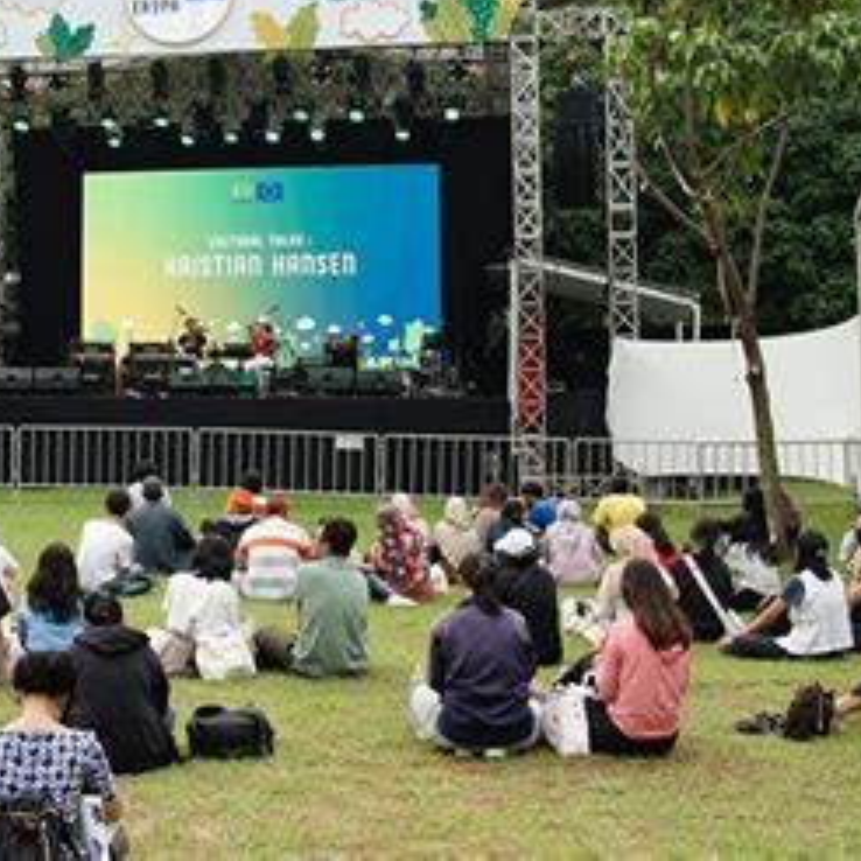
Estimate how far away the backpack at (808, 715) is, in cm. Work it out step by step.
Endpoints: (807, 683), (807, 741)
Actual size ≈ 25.2 cm
Size in pixels = 741 - 683 = 58 px
Focal length ≈ 1750 px
Depth = focal length * actual size / size in pixels = 1750 * 25.2 / 58 = 760.3 cm
